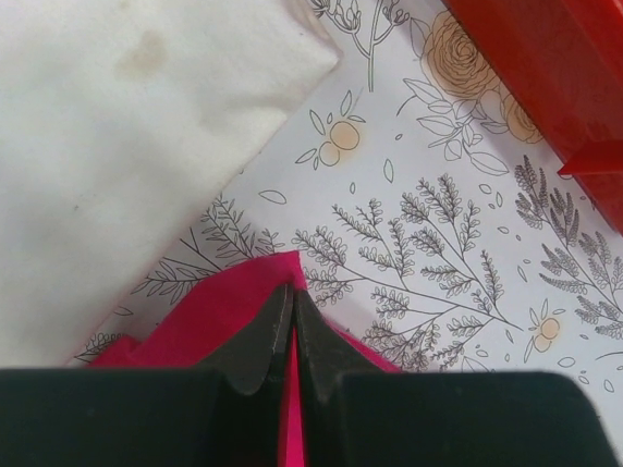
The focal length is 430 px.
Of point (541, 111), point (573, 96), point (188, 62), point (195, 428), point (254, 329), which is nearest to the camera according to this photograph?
point (195, 428)

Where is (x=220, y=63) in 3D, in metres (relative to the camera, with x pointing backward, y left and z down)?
(-0.122, 0.026, -0.048)

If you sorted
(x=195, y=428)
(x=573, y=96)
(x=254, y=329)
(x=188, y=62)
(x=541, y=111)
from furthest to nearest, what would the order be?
(x=541, y=111) → (x=573, y=96) → (x=188, y=62) → (x=254, y=329) → (x=195, y=428)

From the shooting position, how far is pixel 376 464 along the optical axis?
0.03m

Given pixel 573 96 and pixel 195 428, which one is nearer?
pixel 195 428

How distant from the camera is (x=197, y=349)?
0.508 ft

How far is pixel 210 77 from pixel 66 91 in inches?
1.62

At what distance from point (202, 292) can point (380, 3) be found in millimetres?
137

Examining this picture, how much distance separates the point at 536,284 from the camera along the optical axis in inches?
8.13

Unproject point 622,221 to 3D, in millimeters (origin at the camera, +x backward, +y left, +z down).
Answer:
(-198, -142, -5)

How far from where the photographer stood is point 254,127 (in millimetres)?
129

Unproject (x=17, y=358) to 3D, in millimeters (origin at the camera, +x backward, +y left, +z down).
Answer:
(-125, 90, 38)

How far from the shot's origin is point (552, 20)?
14.4cm

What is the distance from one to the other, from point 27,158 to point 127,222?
0.106 feet

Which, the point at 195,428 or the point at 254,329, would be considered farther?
the point at 254,329

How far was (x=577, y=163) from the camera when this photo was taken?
18.3 centimetres

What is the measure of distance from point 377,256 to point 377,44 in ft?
0.29

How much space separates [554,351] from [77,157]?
22.4 cm

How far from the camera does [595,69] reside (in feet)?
0.48

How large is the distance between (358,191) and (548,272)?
10.4 centimetres

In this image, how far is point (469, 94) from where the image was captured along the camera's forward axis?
0.19m

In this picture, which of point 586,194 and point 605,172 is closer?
point 605,172

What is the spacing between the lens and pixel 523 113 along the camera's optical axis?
19.6 cm
